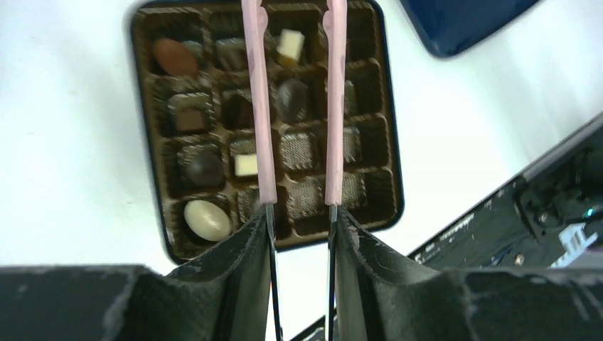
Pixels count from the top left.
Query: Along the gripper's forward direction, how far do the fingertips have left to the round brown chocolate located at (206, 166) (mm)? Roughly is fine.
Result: The round brown chocolate located at (206, 166) is 77 millimetres ahead.
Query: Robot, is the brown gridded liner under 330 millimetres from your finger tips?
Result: Yes.
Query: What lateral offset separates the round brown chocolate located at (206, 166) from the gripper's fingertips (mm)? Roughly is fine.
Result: Approximately 76 millimetres left.
